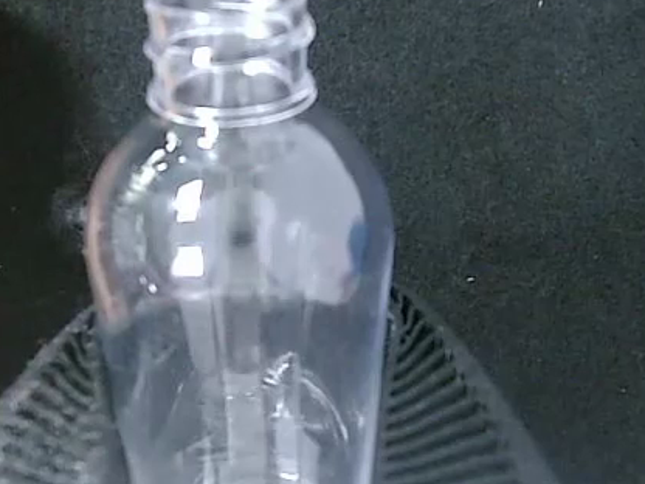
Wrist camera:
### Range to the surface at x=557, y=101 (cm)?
19.1 cm

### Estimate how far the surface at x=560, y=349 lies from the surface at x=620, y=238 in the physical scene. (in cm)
3.3 cm

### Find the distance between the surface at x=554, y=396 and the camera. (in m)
0.180 m

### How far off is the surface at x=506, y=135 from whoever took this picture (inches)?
7.4 in

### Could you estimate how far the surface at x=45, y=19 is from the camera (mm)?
190 mm

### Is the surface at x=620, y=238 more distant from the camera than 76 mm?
yes

